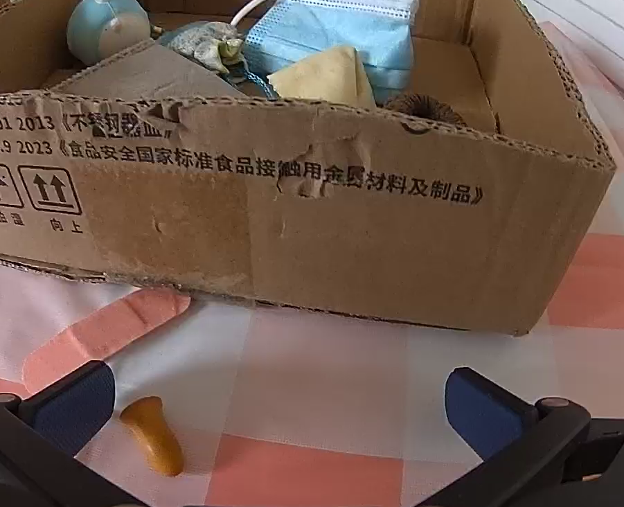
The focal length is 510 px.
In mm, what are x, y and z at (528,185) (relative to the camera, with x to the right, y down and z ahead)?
(56, -17, 125)

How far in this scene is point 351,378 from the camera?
0.166 meters

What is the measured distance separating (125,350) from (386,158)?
0.350 feet

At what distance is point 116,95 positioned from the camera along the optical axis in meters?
0.204

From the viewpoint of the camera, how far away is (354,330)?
17.9 cm

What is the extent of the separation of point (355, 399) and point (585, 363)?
0.089 meters

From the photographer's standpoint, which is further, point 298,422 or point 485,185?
point 298,422

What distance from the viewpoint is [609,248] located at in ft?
0.700

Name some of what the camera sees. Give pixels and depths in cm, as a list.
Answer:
- blue face mask (334, 30): 24.4 cm
- yellow cloth (323, 79): 21.3 cm
- patterned pouch (206, 41): 24.5 cm
- round blue plush toy (105, 23): 23.5 cm

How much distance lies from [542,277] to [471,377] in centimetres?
4.2

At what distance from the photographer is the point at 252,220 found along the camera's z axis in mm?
148

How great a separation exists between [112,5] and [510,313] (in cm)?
23.9

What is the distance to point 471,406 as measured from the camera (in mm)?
122

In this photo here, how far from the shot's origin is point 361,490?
0.140 metres

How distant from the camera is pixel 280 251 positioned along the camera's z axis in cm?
15.5

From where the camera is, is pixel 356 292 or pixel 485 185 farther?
pixel 356 292

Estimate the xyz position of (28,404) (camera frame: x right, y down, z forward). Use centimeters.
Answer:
(-5.7, 3.1, 9.0)
